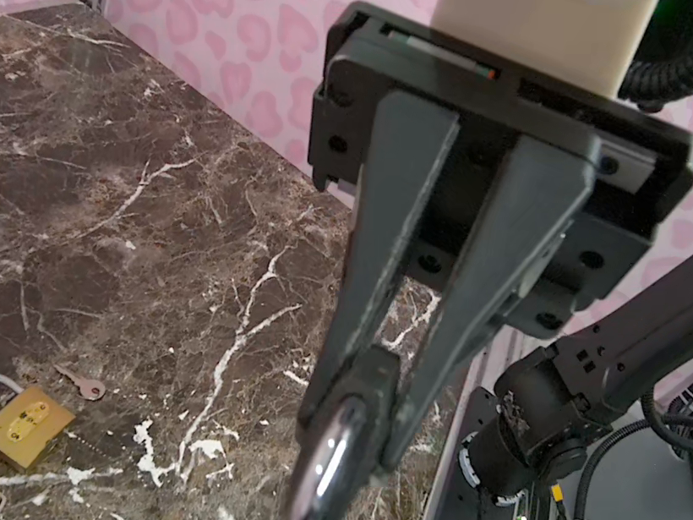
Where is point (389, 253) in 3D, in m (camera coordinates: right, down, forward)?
(0.009, -0.001, 0.130)

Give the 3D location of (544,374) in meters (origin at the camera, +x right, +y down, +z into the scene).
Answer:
(0.165, 0.090, 0.480)

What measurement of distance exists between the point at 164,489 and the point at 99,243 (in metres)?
0.233

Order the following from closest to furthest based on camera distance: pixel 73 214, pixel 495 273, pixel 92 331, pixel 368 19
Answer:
pixel 495 273
pixel 368 19
pixel 92 331
pixel 73 214

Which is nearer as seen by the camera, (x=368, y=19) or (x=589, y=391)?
(x=368, y=19)

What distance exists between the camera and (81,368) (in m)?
0.442

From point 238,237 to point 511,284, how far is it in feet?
1.733

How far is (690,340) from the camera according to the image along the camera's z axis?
0.413 meters

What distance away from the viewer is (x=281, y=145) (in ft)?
2.864

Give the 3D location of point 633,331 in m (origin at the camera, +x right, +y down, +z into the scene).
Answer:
(0.217, 0.051, 0.439)

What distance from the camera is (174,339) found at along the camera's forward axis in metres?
0.501

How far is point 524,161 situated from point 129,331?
1.400ft

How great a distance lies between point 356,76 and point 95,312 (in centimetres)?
40.7

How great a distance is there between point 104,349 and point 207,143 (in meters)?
0.334

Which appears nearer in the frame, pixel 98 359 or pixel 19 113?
pixel 98 359

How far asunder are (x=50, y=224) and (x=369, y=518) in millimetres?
380

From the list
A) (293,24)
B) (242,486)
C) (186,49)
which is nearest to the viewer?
(242,486)

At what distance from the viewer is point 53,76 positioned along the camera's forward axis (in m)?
0.665

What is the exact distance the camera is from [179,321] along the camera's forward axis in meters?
0.517

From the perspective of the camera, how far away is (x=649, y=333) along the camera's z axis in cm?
42.9

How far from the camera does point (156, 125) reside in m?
0.697

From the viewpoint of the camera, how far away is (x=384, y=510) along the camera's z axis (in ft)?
1.601

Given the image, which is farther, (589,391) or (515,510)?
(515,510)
